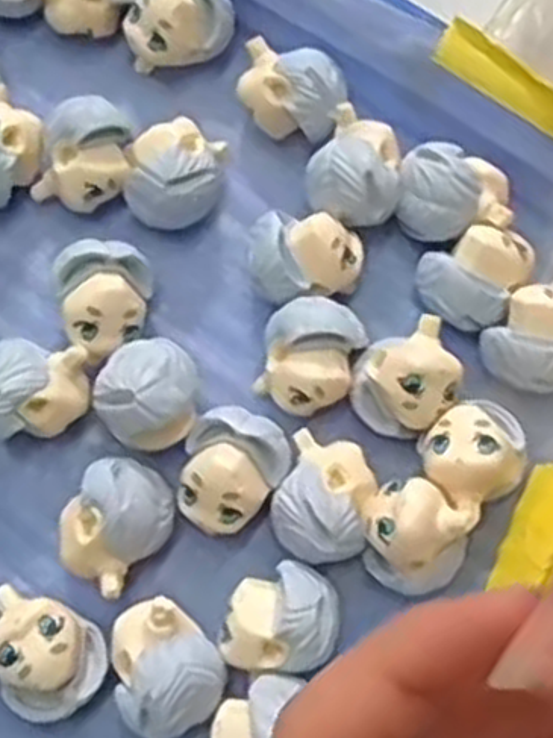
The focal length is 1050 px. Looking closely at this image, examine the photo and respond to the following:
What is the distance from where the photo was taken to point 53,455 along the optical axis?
0.258 metres

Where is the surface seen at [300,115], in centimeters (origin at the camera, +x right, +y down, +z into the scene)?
(0.6, -6.4, 26.2)

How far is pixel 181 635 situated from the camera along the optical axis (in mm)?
231

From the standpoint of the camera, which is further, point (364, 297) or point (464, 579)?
point (364, 297)

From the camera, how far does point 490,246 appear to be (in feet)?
0.829

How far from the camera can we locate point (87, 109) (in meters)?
0.253

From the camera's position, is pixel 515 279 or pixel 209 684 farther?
pixel 515 279

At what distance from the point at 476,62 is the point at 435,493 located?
10.6 cm

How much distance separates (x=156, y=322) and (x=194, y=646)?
80mm

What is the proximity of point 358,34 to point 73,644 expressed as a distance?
0.532 ft

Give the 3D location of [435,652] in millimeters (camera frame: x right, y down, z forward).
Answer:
(23, 41, 157)

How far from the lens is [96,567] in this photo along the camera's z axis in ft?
0.778

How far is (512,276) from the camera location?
25.6 cm

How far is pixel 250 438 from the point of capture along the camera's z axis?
240mm

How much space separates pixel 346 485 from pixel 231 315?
0.056 m

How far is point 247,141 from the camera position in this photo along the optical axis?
277mm

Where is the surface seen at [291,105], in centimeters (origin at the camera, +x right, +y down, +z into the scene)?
(0.4, -6.7, 26.1)

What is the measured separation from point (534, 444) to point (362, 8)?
0.379 feet

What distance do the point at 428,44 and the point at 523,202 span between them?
49 mm

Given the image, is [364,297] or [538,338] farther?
[364,297]

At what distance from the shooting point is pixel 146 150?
259 mm
